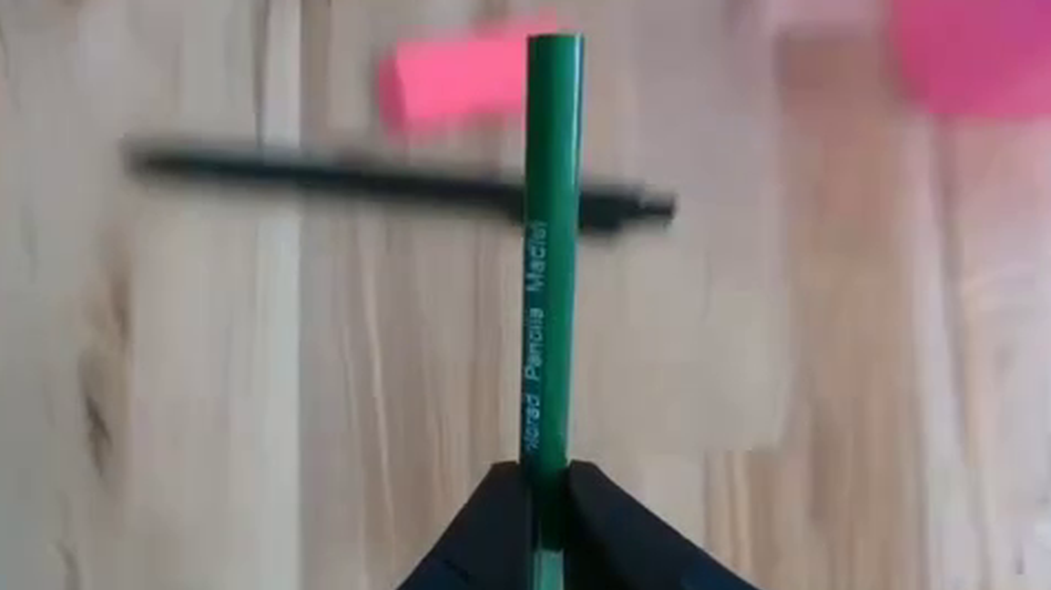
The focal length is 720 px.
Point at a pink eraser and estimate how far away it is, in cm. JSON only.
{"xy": [457, 72], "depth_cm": 19.6}
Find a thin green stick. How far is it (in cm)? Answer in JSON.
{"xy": [550, 236], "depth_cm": 9.0}
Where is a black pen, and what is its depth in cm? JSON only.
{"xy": [402, 180], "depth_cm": 19.3}
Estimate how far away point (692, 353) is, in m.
0.19
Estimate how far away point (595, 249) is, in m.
0.19
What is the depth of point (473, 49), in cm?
19.7
